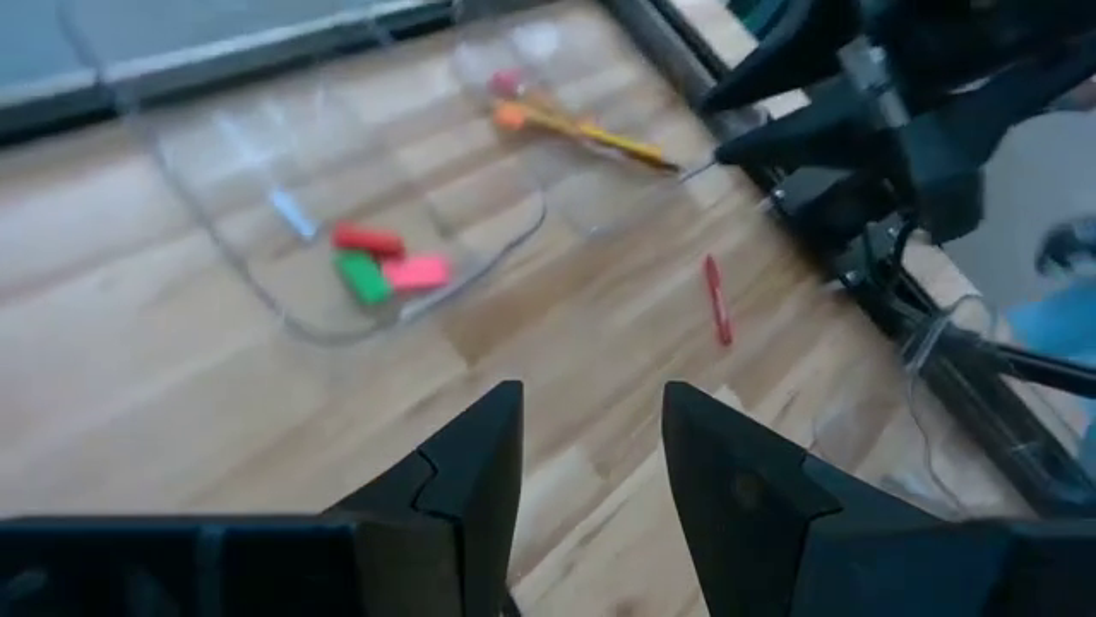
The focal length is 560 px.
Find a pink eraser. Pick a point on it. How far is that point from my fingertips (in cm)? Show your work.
Where the fingertips would meet: pixel (603, 410), depth ≈ 11.0 cm
Pink eraser: pixel (420, 273), depth ≈ 40.0 cm
Forward = object depth - fingertip depth = 40.0 - 11.0 = 29.0 cm
Right of the fingertips ≈ -10.5 cm
Down from the fingertips ≈ -4.8 cm
Straight-line distance = √(forward² + right² + down²) = √(29.0² + (-10.5)² + (-4.8)²) = 31.2 cm
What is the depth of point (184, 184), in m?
0.37
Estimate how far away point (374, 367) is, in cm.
36.8
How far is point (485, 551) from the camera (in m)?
0.07
